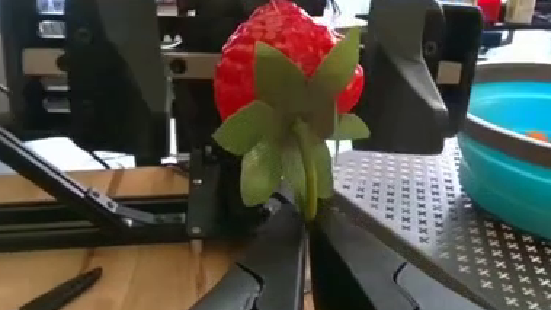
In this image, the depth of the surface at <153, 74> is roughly 12.4cm.
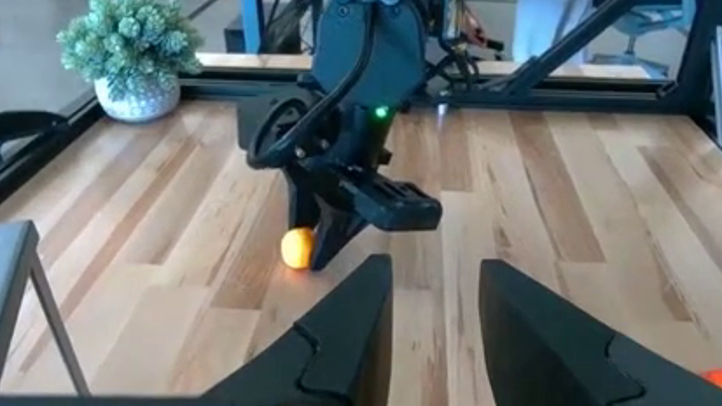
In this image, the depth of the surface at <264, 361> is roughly 6.8cm.
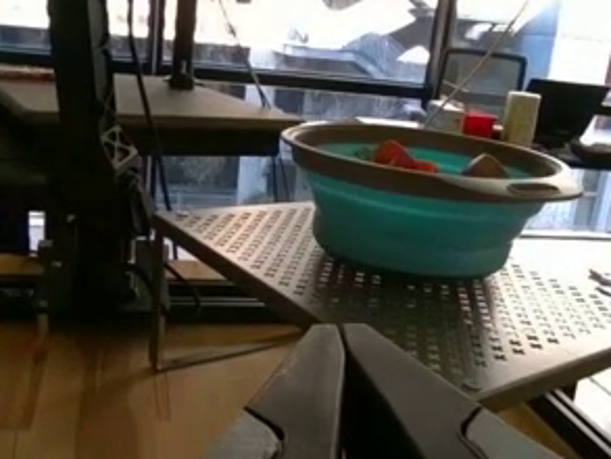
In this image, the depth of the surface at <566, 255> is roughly 374.9cm.
